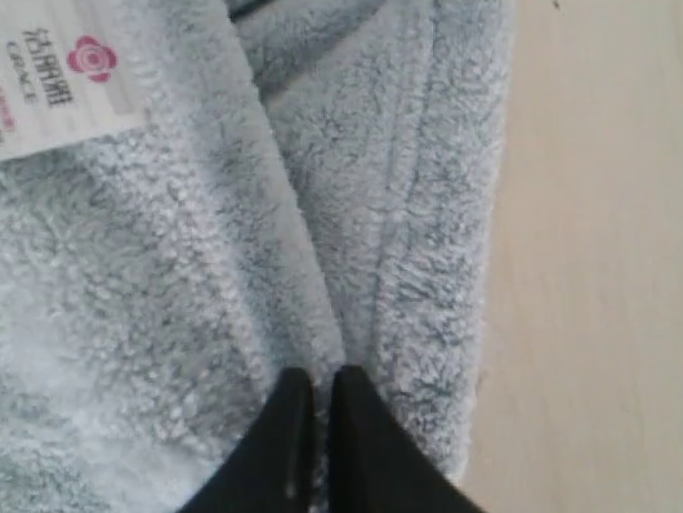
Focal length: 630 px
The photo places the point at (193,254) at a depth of 11 cm.
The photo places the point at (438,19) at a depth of 11 cm.
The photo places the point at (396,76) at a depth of 11 cm.
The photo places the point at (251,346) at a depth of 11 cm.
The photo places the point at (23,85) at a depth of 11 cm.
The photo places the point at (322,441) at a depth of 11 cm.
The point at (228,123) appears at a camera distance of 11 cm.
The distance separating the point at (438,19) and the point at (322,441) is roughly 8 cm.
